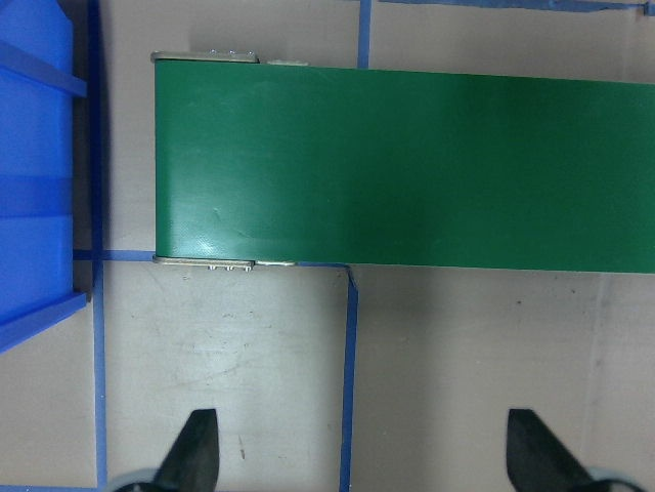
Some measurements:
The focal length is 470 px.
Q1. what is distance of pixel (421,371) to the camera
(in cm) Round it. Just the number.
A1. 46

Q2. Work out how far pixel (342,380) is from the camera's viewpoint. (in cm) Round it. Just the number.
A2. 46

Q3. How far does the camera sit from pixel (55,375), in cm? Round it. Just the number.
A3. 46

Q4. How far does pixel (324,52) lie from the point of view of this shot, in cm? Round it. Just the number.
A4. 42

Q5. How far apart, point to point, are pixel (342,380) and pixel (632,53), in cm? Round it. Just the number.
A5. 41

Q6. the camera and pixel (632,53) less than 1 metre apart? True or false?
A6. True

